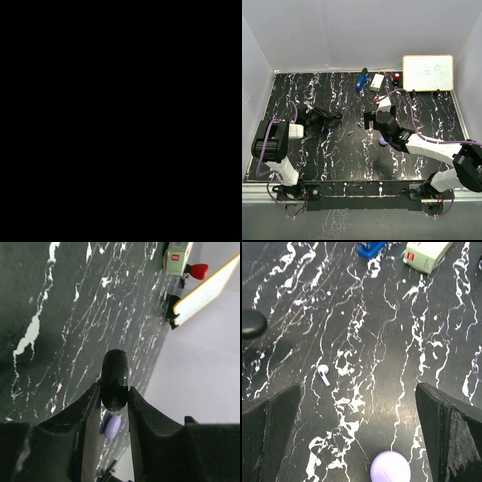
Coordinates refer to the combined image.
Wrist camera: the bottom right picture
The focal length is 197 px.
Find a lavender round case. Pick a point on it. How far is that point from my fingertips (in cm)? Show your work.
Where the fingertips would meet: pixel (357, 386), depth ≈ 14.9 cm
Lavender round case: pixel (390, 468), depth ≈ 23.7 cm
Ahead = object depth - fingertip depth = 23.7 - 14.9 = 8.8 cm
Right of the fingertips ≈ 3.5 cm
Down from the fingertips ≈ 11.0 cm
Total distance = sqrt(ahead^2 + right^2 + down^2) = sqrt(8.8^2 + 3.5^2 + 11.0^2) = 14.5 cm
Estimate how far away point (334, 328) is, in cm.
32.5
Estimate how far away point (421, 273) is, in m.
0.358
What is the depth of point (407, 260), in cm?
35.3
